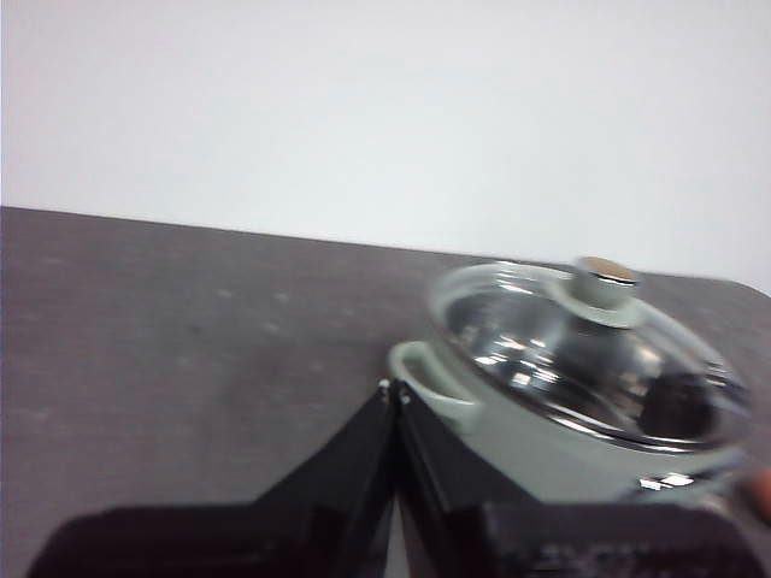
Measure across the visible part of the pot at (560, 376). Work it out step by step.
Actual size ≈ 23.9 cm
Opposite edges: (456, 270), (700, 499)
Size in the image = √((700 − 456)² + (499 − 270)²) = 335 px
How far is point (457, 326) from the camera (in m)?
0.454
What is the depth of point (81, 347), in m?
0.495
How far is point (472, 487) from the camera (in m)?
0.083
